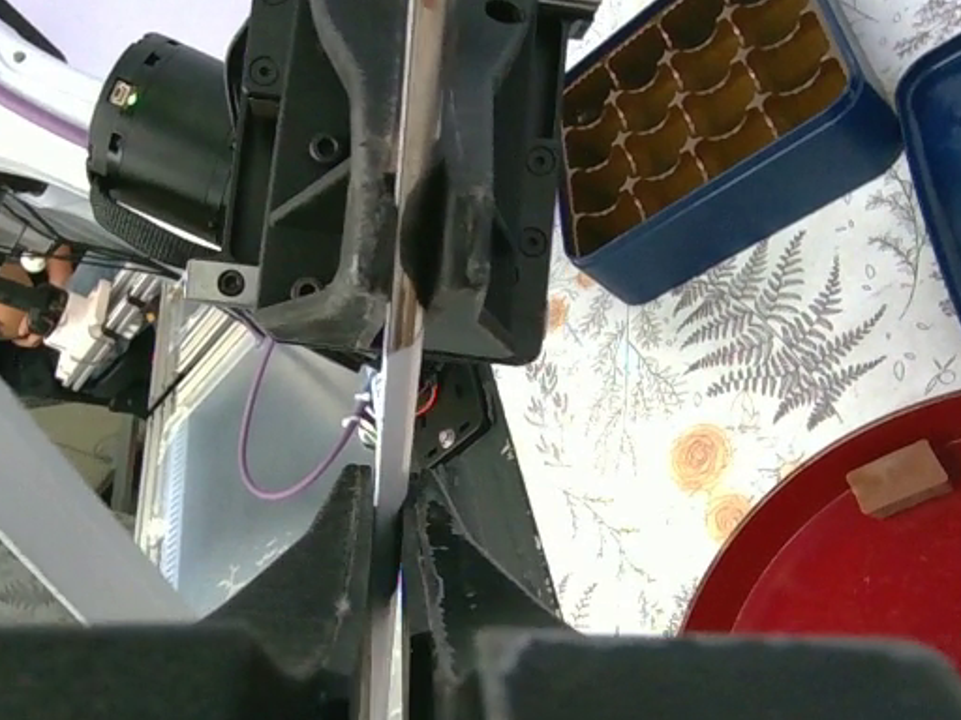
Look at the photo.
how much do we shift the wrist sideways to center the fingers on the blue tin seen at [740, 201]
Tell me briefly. Approximately 19.0 cm to the right.
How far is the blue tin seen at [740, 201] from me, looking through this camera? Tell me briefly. It's 44.5 cm away.
